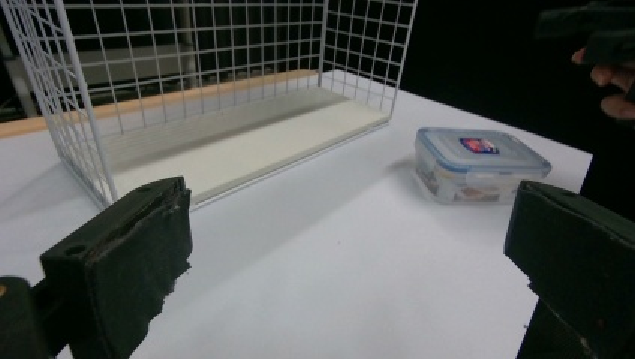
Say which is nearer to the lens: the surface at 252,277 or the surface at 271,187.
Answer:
the surface at 252,277
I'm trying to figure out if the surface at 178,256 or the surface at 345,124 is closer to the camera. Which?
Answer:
the surface at 178,256
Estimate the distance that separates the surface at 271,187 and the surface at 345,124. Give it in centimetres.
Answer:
~17 cm
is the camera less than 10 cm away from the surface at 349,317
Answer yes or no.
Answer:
no
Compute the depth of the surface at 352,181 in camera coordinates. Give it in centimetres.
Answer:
~36 cm
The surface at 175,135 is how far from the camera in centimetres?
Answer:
~38 cm
